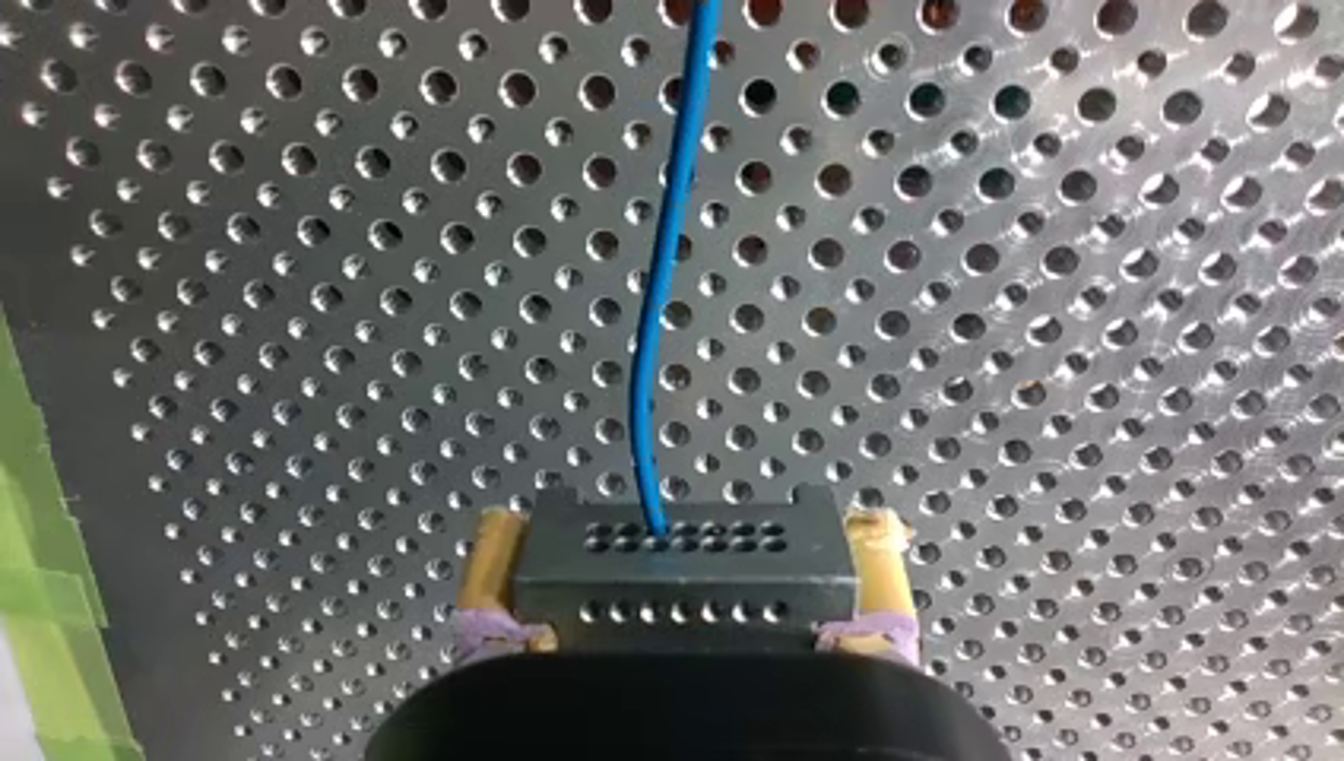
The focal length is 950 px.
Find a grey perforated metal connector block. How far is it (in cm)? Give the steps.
Position in the image: (730, 585)
Edge pixels: (517, 572), (853, 568)
Apparent span = √((853 − 517)² + (572 − 568)²) = 336 px
Real span ≈ 3.9 cm
Depth = focal length × real span / apparent span = 950 × 3.9 / 336 = 11.0 cm
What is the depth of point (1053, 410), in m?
0.271
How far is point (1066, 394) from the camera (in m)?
0.268
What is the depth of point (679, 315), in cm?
27.0
